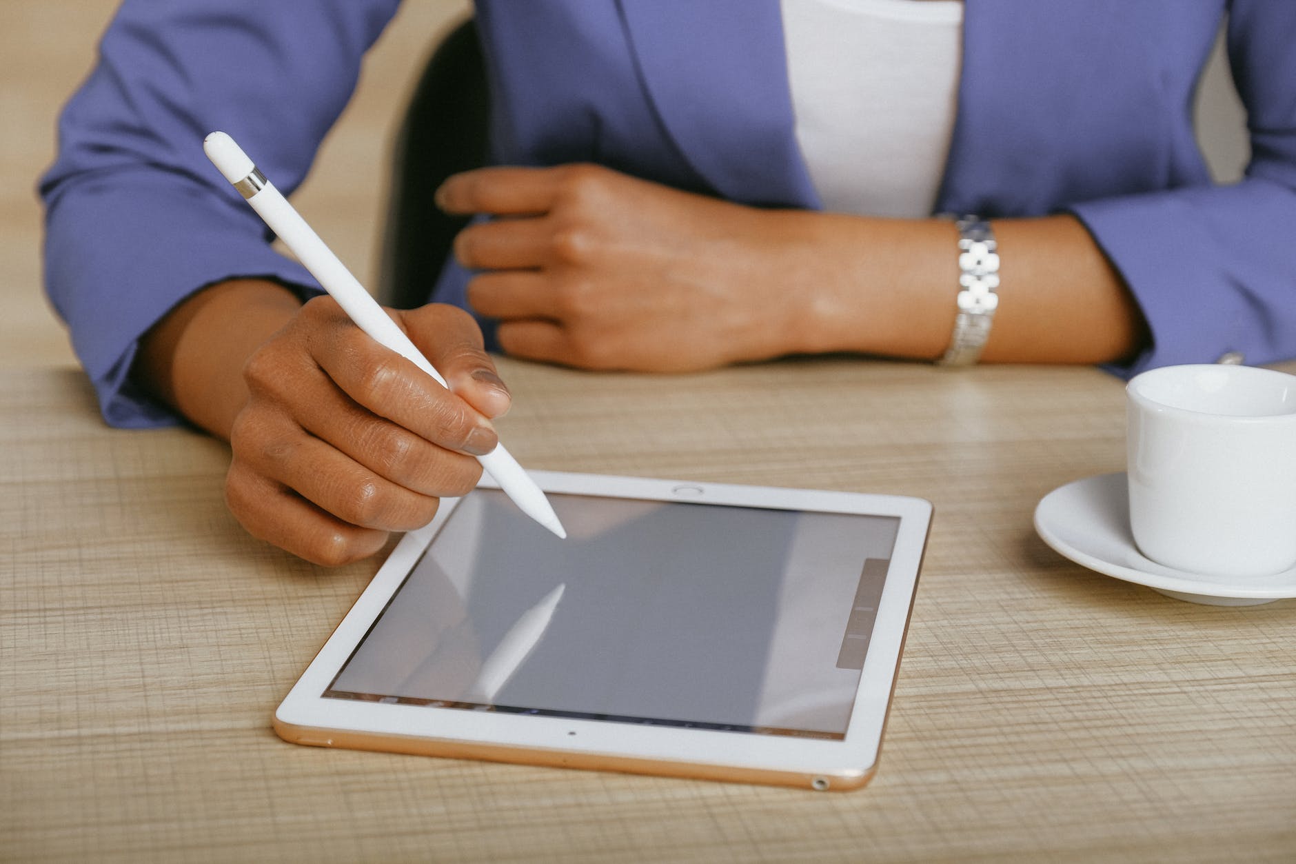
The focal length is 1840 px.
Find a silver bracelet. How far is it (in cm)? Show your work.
Position in the image: (973, 292)
Edges: (966, 365), (981, 218)
Span in the image = √((981 − 966)² + (365 − 218)²) = 148 px
Actual span ≈ 6.2 cm
Distance from the camera = focal length × actual span / span in the image = 1840 × 6.2 / 148 = 77.1 cm
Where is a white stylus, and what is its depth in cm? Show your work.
Position in the image: (362, 304)
Edges: (210, 136), (564, 534)
Span in the image = √((564 − 210)² + (534 − 136)²) = 533 px
Actual span ≈ 16.4 cm
Distance from the camera = focal length × actual span / span in the image = 1840 × 16.4 / 533 = 56.6 cm
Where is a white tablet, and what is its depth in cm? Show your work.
Position in the image: (633, 632)
Edges: (311, 663), (907, 611)
Span in the image = √((907 − 311)² + (663 − 611)²) = 598 px
Actual span ≈ 17.9 cm
Distance from the camera = focal length × actual span / span in the image = 1840 × 17.9 / 598 = 55.1 cm
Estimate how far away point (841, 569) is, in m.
0.589
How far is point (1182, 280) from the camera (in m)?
0.764
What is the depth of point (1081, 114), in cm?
84.1
